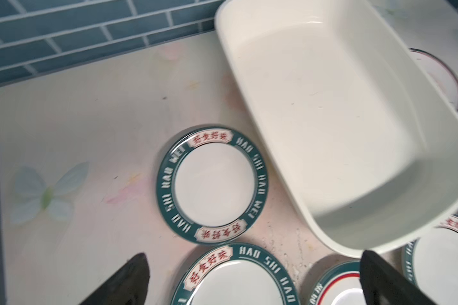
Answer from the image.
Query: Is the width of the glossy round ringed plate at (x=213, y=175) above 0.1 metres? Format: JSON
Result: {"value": true}
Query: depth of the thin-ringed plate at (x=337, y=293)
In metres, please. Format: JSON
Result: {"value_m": 0.326}
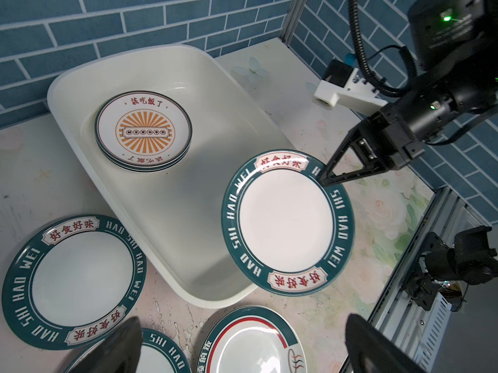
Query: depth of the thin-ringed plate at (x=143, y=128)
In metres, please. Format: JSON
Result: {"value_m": 0.434}
